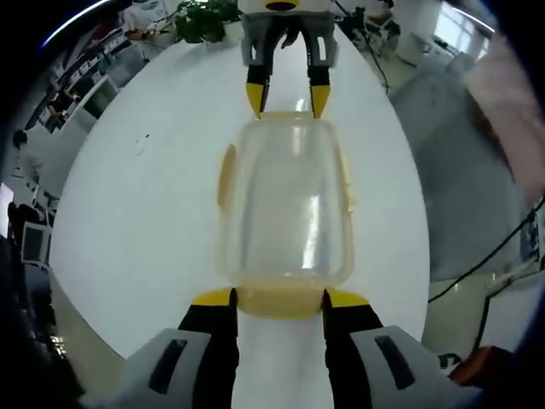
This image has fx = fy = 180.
what depth is the spot at (279, 65) at
[centimeters] Don't use digits. Forty centimetres
what depth is the spot at (329, 145) at
[centimeters] Don't use digits. Twenty-one centimetres
what depth is the spot at (316, 69) at
[centimeters] Don't use digits. Fourteen centimetres
what depth is the spot at (402, 206) at
[centimeters] Don't use digits. Twenty-three centimetres
what depth is the spot at (288, 141) at
[centimeters] Don't use digits. Twenty-one centimetres
